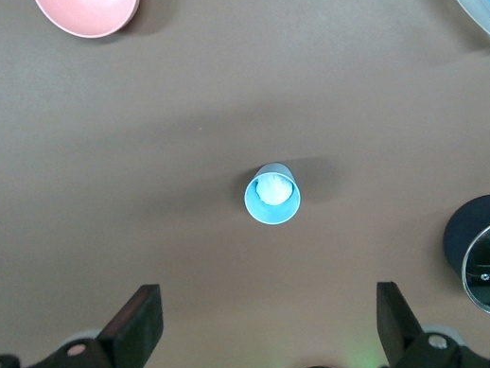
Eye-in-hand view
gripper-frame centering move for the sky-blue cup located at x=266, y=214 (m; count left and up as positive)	[+0.027, -0.071]
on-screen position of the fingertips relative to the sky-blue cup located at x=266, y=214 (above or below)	below
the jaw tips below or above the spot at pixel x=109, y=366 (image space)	above
